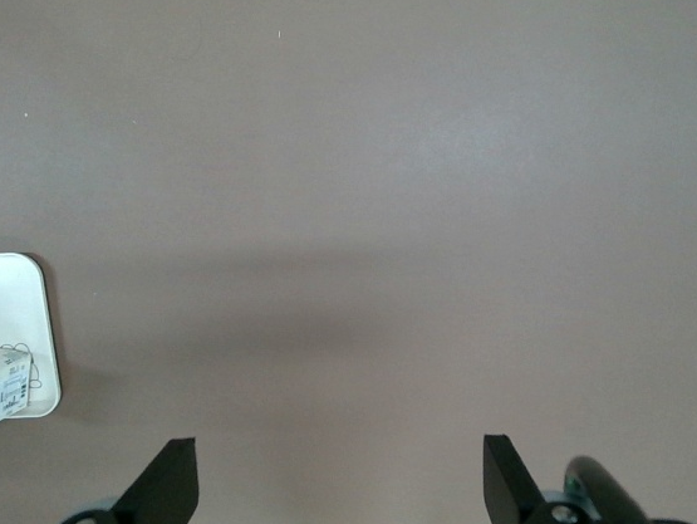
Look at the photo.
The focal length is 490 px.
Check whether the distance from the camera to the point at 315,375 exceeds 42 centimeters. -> Yep.
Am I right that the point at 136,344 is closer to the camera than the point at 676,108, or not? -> Nope.
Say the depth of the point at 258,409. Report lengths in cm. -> 63.6 centimeters.
